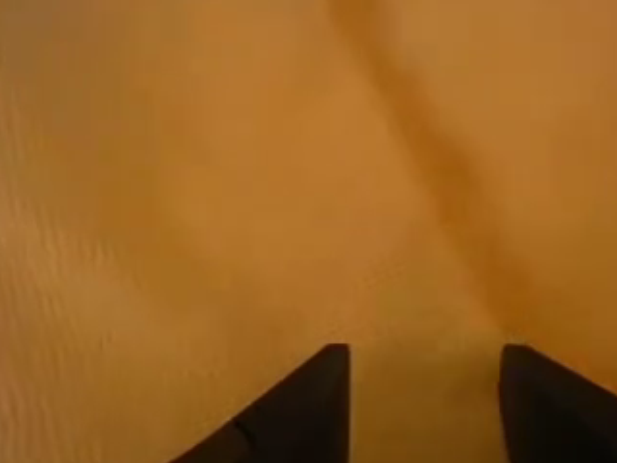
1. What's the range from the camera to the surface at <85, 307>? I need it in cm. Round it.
~14 cm
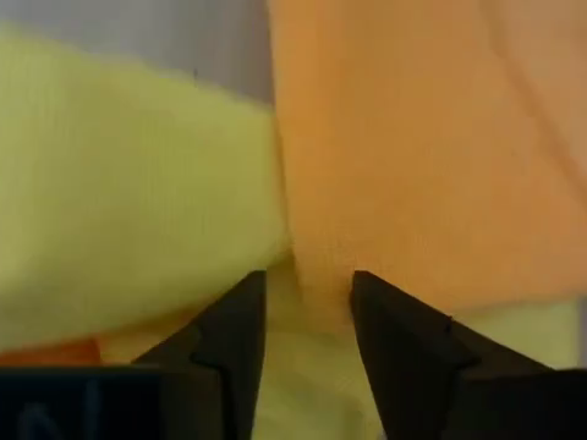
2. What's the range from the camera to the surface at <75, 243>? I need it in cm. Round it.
~10 cm
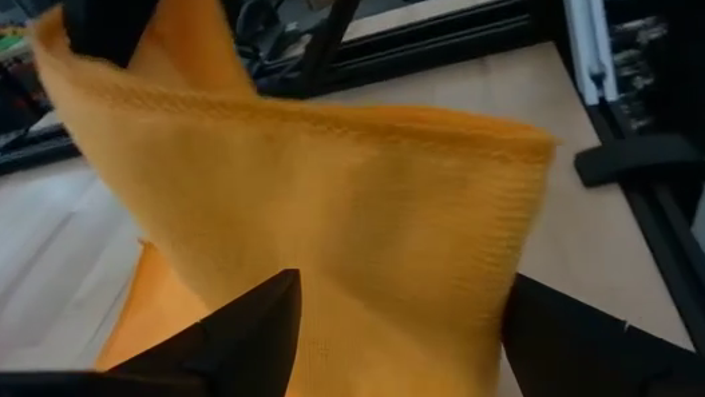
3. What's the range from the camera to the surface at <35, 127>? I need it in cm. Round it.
~69 cm
